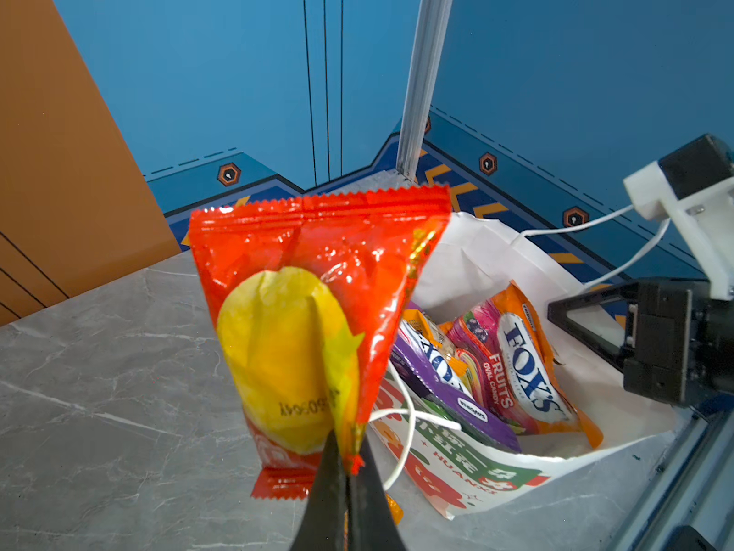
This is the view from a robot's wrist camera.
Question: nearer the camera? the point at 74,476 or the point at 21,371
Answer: the point at 74,476

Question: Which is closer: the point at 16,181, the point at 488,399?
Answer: the point at 488,399

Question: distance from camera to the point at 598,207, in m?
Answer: approximately 0.538 meters

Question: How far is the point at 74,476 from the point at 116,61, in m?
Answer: approximately 0.505 meters

